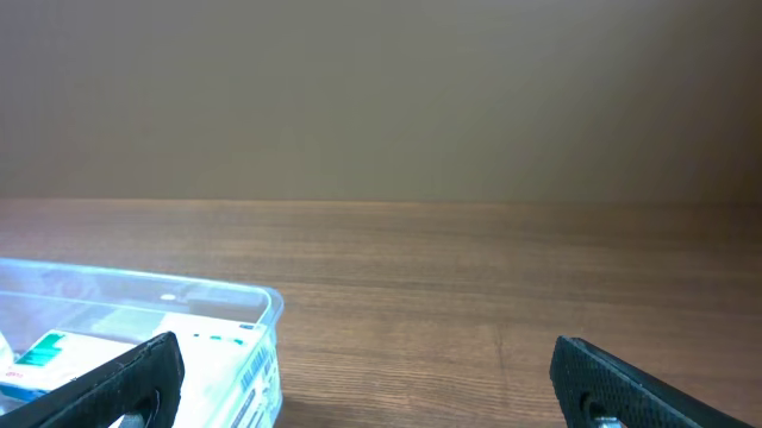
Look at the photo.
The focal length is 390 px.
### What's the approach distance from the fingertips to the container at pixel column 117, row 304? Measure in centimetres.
about 17.2 centimetres

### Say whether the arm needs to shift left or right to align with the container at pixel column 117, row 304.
left

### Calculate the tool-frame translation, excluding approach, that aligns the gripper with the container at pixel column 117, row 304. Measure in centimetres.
left: 20.7 centimetres, down: 12.1 centimetres

